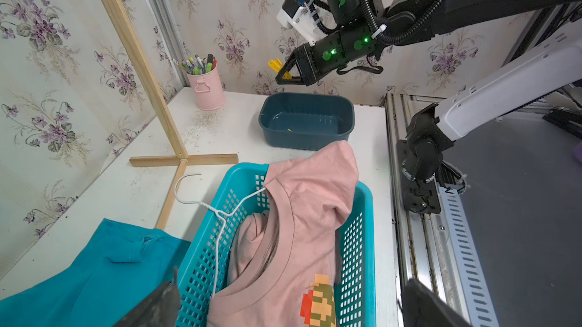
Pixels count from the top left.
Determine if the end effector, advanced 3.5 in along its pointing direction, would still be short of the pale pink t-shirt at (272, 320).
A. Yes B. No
A.
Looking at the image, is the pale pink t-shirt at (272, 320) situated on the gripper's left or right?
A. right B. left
B.
